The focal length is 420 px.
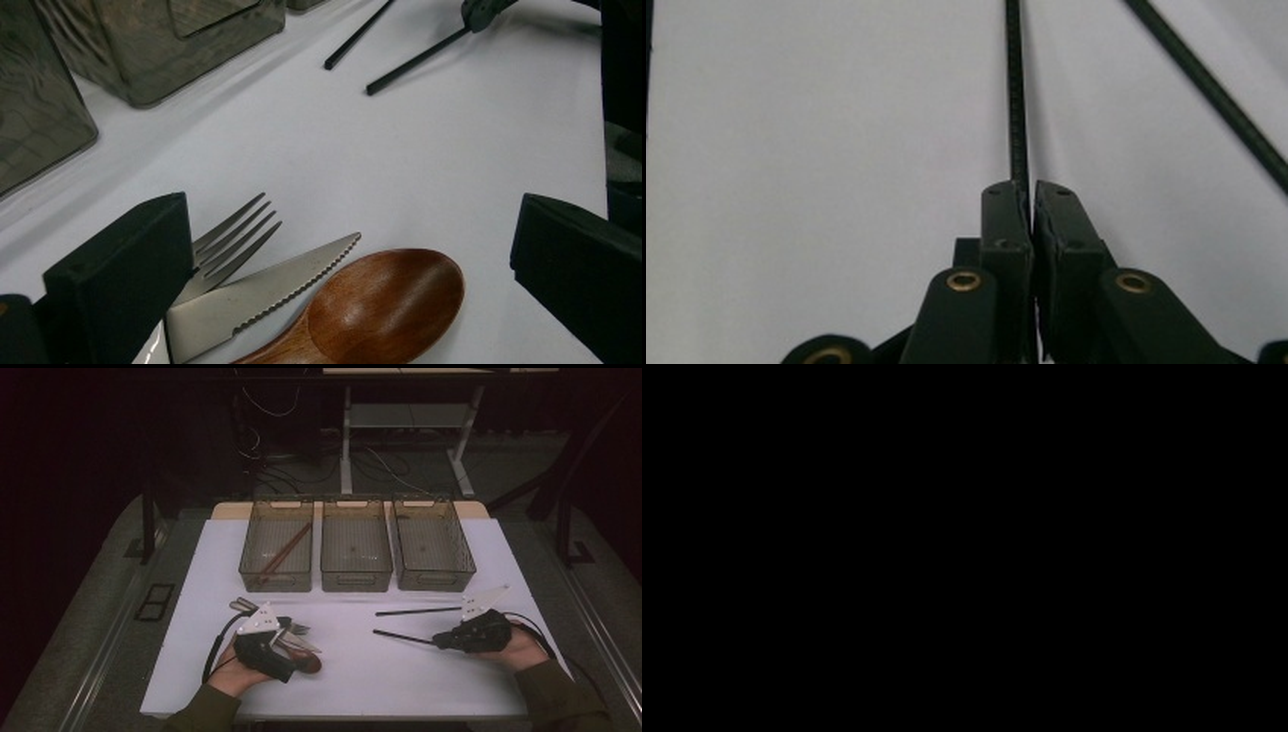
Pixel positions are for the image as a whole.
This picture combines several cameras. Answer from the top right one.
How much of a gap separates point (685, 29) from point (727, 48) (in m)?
0.029

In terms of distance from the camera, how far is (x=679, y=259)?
0.148m

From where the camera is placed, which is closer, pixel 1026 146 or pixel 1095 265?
pixel 1095 265

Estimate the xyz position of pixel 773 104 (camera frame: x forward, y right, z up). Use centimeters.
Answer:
(17.3, -7.9, 3.2)

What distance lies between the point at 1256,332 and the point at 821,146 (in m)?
0.154

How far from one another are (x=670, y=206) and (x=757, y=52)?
74 mm

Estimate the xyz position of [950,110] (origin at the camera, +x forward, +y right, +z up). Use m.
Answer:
(0.158, -0.006, 0.027)

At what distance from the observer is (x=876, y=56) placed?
0.175m

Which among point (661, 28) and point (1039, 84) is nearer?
point (1039, 84)

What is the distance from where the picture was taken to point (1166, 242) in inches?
4.91

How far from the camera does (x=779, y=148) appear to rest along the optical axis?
163 mm

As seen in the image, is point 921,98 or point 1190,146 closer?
point 1190,146

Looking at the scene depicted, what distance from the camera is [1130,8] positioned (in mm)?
166

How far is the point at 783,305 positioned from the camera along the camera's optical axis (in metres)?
0.135

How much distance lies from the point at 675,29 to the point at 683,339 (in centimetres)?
14.7

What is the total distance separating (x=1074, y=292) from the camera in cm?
7.4

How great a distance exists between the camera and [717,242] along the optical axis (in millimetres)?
149
